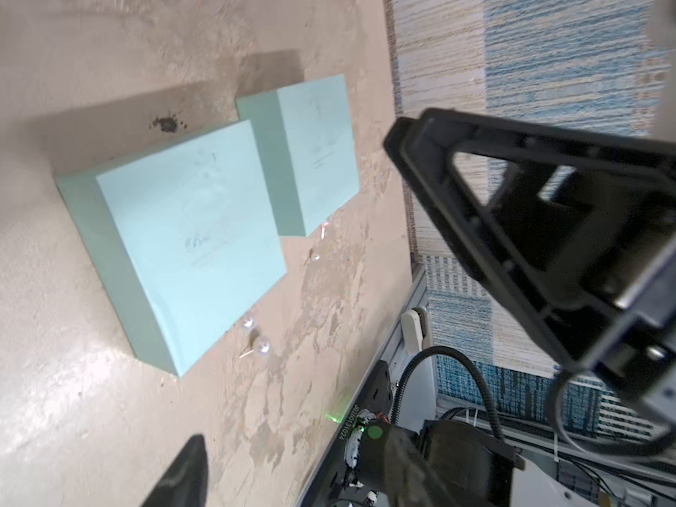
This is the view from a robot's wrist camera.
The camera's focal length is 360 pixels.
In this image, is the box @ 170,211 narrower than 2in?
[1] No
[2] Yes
[1] No
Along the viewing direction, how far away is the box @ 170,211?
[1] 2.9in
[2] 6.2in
[2] 6.2in
